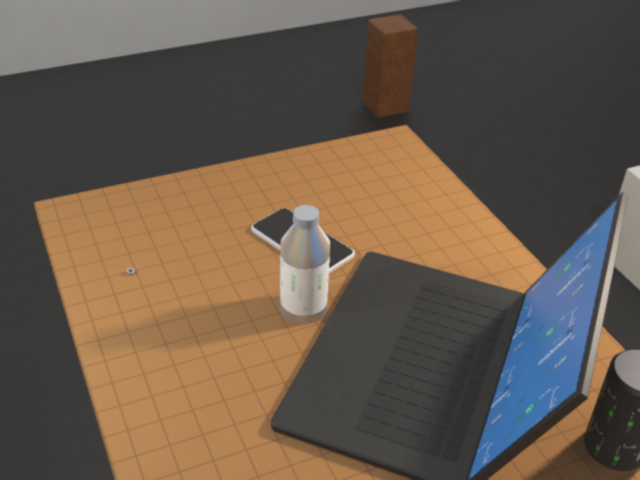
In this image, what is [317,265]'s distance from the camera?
1001 millimetres

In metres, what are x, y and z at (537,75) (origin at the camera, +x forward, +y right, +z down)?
(3.630, 0.929, -0.702)

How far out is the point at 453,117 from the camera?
10.929 feet

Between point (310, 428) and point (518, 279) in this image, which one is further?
point (518, 279)

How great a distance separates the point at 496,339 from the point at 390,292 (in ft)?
0.483

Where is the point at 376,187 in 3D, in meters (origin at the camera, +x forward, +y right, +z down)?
(1.291, 0.086, -0.080)

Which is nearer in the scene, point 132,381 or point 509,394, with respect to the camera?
point 509,394

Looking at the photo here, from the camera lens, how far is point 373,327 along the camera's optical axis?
1.038 meters

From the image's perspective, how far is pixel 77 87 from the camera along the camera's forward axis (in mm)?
3419

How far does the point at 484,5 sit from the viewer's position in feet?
13.742

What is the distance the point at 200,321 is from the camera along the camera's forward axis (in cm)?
105.3

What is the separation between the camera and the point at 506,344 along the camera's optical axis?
3.356ft

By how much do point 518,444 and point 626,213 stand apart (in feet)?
6.278

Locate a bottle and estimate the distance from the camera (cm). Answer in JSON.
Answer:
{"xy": [304, 268], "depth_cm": 99.8}

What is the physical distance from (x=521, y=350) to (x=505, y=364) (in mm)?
34

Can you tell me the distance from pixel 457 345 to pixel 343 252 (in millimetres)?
220

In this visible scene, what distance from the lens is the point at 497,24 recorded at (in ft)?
13.189

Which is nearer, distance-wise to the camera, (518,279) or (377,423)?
(377,423)
